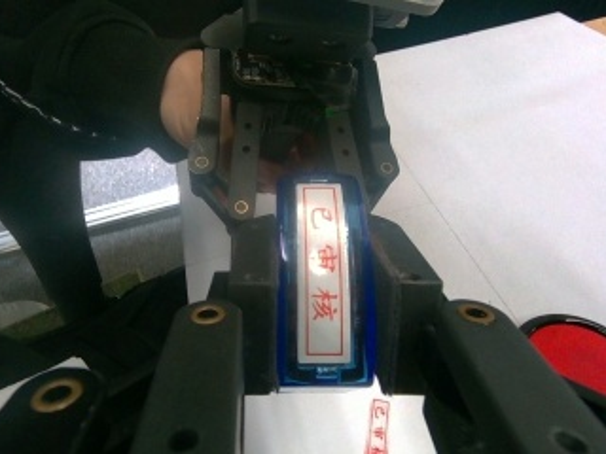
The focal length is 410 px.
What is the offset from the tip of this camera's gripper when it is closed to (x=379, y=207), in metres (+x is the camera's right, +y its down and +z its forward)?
(0.059, -0.022, 0.221)

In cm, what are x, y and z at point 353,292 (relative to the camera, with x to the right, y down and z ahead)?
(1.0, 1.3, 8.1)

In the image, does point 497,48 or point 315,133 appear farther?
point 497,48

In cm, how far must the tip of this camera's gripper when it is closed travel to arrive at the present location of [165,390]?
6.6

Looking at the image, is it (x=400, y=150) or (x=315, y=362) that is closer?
(x=315, y=362)

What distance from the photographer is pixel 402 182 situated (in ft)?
1.147

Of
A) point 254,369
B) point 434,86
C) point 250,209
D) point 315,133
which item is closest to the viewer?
point 254,369

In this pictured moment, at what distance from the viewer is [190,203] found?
1.157ft

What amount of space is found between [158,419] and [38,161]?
1.153ft

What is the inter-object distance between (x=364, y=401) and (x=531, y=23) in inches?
19.92

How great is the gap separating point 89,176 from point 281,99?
1552 millimetres

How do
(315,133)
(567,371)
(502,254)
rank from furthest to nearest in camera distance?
(502,254) → (567,371) → (315,133)

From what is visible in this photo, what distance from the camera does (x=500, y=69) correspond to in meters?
0.452

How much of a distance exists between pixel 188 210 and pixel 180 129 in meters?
0.116

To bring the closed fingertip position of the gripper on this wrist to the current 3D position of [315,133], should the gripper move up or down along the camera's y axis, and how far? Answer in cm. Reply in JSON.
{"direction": "up", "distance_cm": 4.8}

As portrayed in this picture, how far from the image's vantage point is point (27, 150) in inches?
12.14

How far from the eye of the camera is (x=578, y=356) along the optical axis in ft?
0.755

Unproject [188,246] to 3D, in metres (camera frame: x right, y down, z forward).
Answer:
(-0.091, 0.016, 0.320)

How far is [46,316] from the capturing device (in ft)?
3.583

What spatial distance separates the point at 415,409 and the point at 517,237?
5.92 inches

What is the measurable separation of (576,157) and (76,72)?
38.5cm

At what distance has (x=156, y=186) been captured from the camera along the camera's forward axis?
56.46 inches

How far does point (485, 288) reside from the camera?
276 millimetres

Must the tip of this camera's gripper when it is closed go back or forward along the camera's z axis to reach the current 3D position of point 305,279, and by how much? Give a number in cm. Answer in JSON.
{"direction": "back", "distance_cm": 3.1}

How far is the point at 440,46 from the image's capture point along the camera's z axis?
19.48 inches

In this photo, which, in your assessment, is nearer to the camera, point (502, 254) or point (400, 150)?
point (502, 254)

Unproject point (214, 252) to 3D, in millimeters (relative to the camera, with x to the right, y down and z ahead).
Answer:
(-68, 20, 315)
